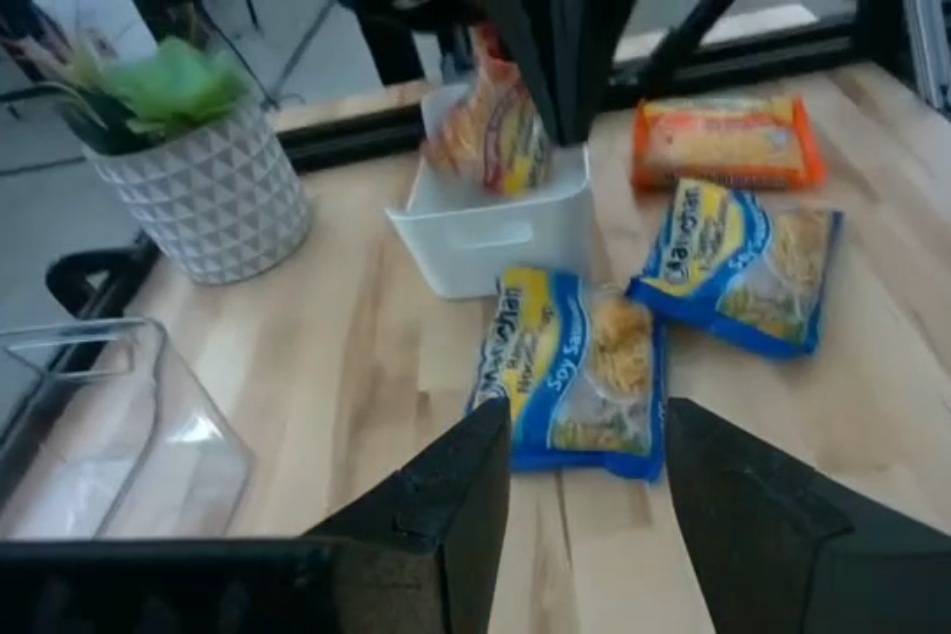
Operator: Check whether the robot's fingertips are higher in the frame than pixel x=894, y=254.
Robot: No.
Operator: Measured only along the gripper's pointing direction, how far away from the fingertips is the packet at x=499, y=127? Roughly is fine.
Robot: Still 372mm.
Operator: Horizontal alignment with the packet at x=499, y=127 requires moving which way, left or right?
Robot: Looks like left.
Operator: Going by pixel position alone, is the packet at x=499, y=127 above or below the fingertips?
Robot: In the photo, the packet at x=499, y=127 is above the fingertips.
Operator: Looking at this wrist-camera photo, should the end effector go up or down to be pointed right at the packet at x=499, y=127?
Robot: Move up in the image.
